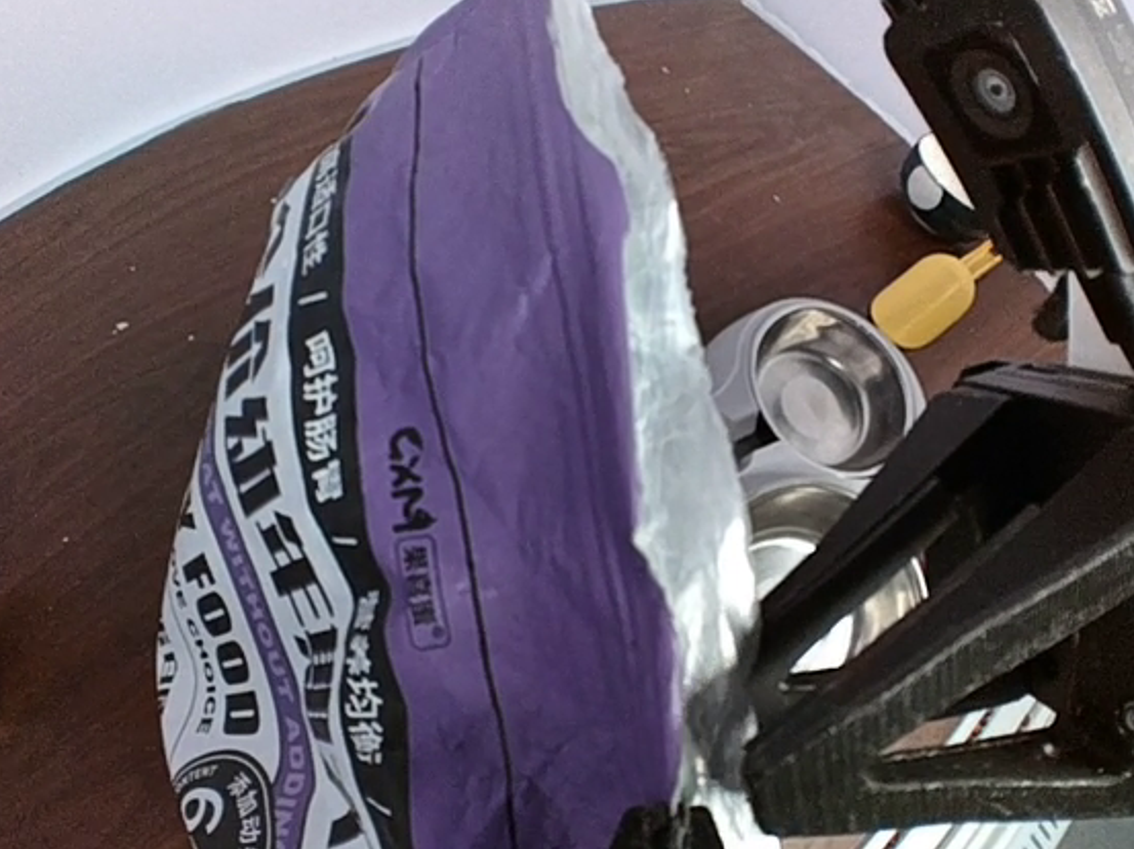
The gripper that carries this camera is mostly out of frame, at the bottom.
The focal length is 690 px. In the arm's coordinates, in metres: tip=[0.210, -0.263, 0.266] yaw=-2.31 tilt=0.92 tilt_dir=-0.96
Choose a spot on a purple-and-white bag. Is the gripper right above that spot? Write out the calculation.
Purple-and-white bag: at (458, 593)
Spot straight below the gripper: (521, 809)
Error right in the picture ≈ -0.034 m
Error up in the picture ≈ 0.038 m
Picture right, in the arm's axes = (cos(yaw), sin(yaw)) = (cos(-2.31), sin(-2.31)) = (-0.674, -0.739)
Picture up, in the arm's axes = (-sin(yaw), cos(yaw)) = (0.739, -0.674)
Move = error right * picture right + error up * picture up = -0.034 * (-0.674, -0.739) + 0.038 * (0.739, -0.674) = (0.051, 0.000) m
Target = tip + move = (0.210, -0.263) + (0.051, 0.000) = (0.261, -0.263) m
Length of the move = sqrt(0.051^2 + 0.000^2) = 0.051 m
Lined up (within 0.02 m)? 0.051 >= 0.02, so no
